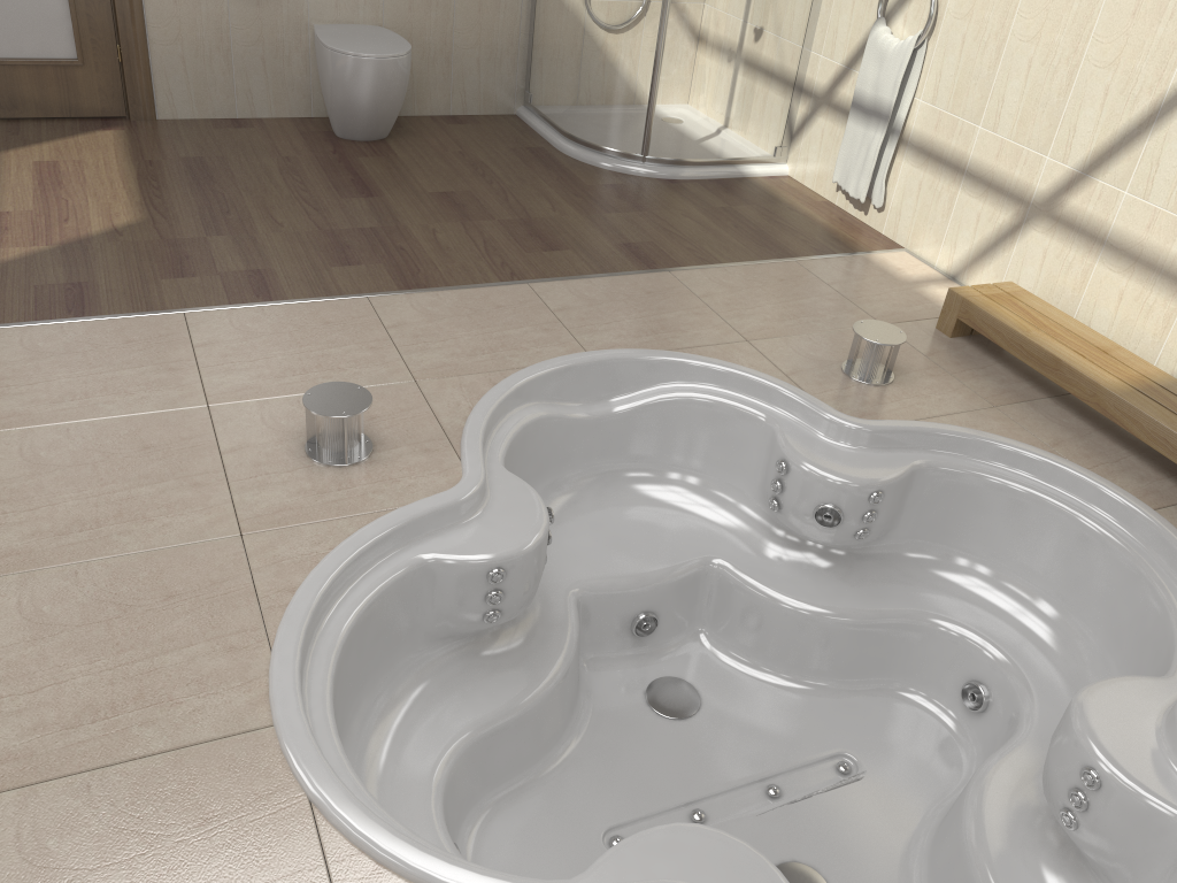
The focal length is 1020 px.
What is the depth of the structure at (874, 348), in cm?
286.9
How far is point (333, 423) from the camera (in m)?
2.206
